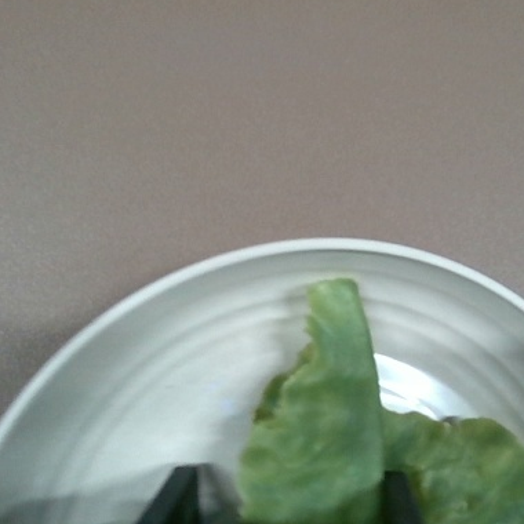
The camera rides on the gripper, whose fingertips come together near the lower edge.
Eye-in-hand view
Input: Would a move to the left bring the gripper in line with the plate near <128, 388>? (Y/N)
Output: Y.
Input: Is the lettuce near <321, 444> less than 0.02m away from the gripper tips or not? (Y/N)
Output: N.
